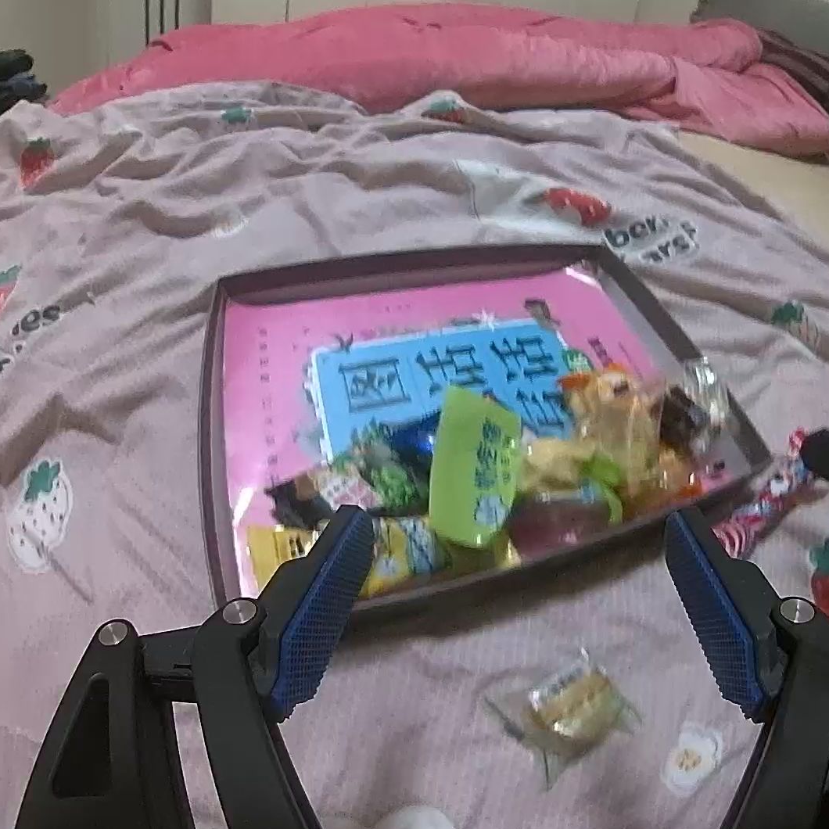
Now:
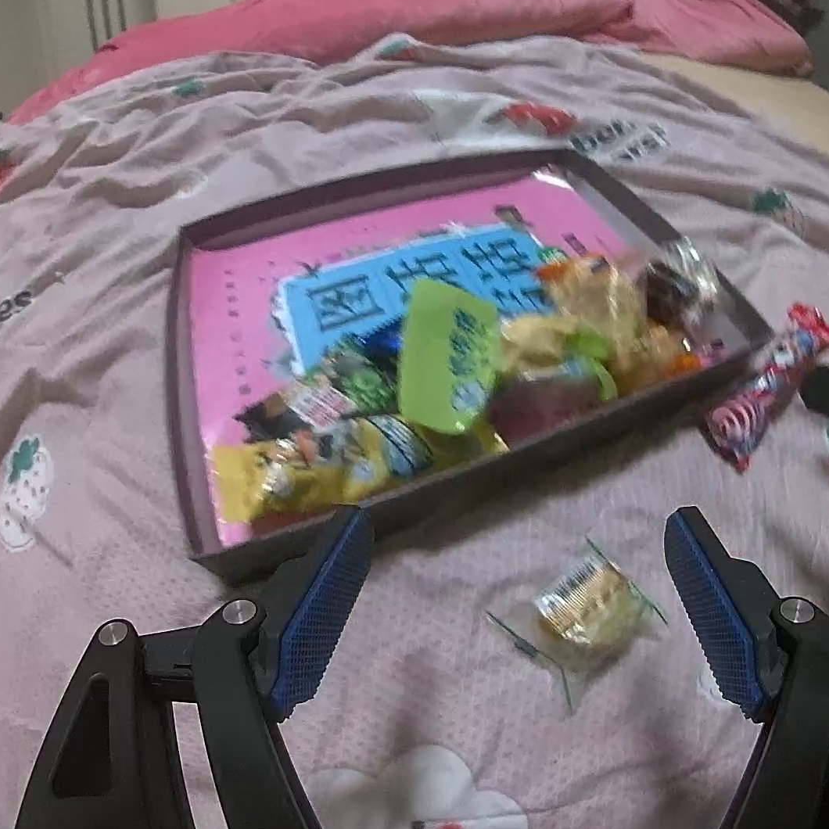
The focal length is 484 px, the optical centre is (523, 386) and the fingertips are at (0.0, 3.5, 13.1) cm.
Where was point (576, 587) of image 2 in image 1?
[565, 686]
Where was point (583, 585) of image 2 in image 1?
[571, 685]
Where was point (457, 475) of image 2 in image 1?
[470, 582]
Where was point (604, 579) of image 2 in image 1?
[591, 682]
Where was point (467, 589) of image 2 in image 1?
[468, 676]
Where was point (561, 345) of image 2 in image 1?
[578, 471]
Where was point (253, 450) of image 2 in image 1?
[288, 537]
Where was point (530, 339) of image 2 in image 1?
[551, 465]
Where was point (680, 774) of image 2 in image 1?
out of view
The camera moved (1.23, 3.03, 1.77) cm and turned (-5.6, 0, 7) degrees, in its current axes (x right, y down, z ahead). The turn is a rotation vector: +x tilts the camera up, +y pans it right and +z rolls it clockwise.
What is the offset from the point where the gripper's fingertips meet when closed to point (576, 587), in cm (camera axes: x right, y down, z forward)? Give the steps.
Match in image 1: (565, 686)
Lens distortion: too large to triangulate
Estimated depth ≈ 16.6 cm
Right of the camera ≈ 1.9 cm
Down from the camera ≈ 7.4 cm
From the fingertips = (right, down, depth) − fingertips = (1.9, 7.4, 16.6) − (0.0, 3.5, 13.1) = (1.9, 3.9, 3.5) cm
Would the fingertips close on that exact spot? no
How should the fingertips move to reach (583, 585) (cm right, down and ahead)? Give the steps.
Match in image 1: (571, 685)
Lens distortion: too large to triangulate
Estimated depth ≈ 16.6 cm
Right of the camera ≈ 2.2 cm
Down from the camera ≈ 7.3 cm
From the fingertips = (right, down, depth) − fingertips = (2.2, 7.3, 16.6) − (0.0, 3.5, 13.1) = (2.2, 3.8, 3.5) cm
Would the fingertips close on that exact spot? no
